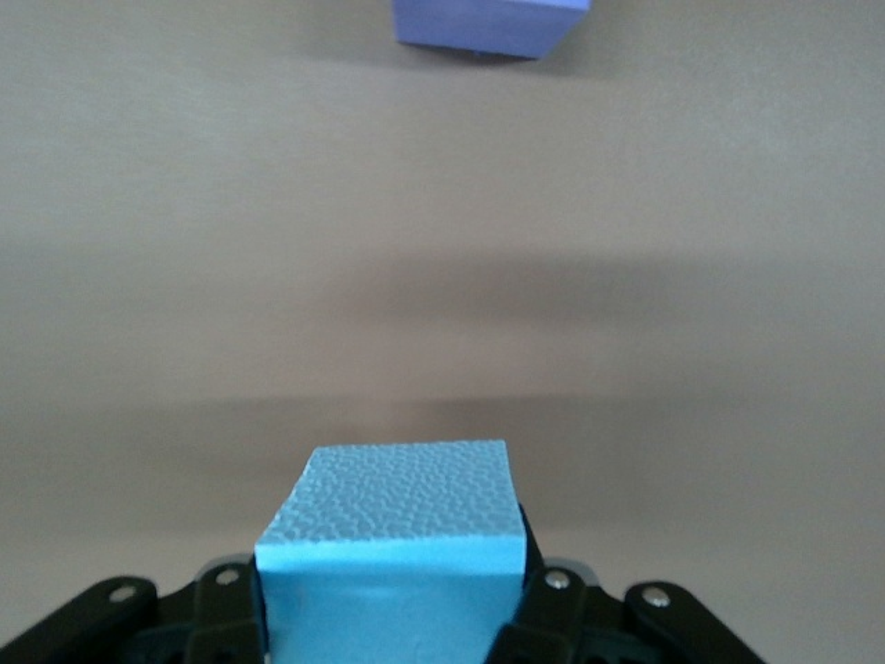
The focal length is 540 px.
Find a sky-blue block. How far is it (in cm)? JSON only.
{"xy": [392, 554], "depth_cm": 12.3}
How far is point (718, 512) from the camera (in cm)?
27.6
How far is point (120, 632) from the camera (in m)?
0.10
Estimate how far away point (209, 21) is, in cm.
20.4
